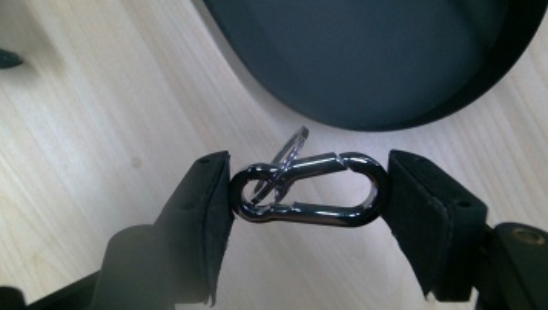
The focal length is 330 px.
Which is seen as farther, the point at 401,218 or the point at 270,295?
the point at 270,295

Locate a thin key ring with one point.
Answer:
(284, 157)

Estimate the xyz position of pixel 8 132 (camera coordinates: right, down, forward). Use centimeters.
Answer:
(-14.9, -1.2, 18.8)

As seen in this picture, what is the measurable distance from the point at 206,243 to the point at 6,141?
0.181 meters

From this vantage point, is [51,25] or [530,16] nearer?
[530,16]

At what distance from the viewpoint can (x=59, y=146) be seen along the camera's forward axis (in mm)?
189

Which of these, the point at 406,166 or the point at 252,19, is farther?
the point at 252,19

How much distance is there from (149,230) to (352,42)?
0.489ft

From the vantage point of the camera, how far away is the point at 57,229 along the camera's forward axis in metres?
0.192

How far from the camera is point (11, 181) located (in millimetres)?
190

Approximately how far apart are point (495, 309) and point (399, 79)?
0.451ft

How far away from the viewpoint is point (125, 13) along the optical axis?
0.596 feet

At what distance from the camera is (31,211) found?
0.191 metres

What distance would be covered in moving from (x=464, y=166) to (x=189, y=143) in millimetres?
153

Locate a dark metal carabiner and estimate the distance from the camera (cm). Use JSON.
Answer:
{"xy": [307, 195], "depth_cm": 18.7}

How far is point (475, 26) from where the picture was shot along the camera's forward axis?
0.174m

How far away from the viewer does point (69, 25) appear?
7.22 inches

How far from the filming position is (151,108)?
0.608ft

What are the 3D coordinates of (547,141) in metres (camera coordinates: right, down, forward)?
(0.152, -0.007, 0.182)
